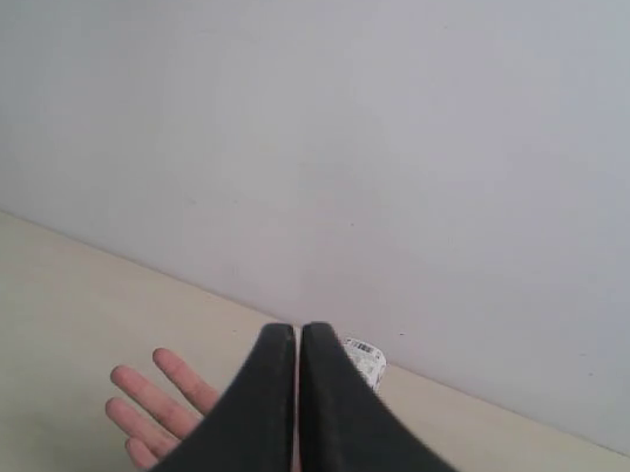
Query: Which is farther away in this picture, the bottle at pixel (367, 358) or pixel (320, 279)? Answer in a sentence.
Result: I think pixel (320, 279).
Query: Which is farther away in this picture, pixel (200, 257) or pixel (553, 205)? Answer in a sentence.
Result: I think pixel (200, 257).
Query: Which is farther away in this picture, pixel (75, 292) or pixel (523, 225)? Answer in a sentence.
Result: I think pixel (75, 292).
Query: What distance separates pixel (272, 45) from the camera? A rough figure will do. Tell me briefly.
Result: Depth: 27 inches.
Query: Quick one: depth of pixel (432, 366)? A rough figure will do. Answer in a sentence.
Result: It's roughly 29 inches from the lens.
Query: Compute the norm of the vector from the bottle at pixel (367, 358) to pixel (553, 205). A rough figure will do. Tell me briefly.
Result: Straight line: 10 inches.
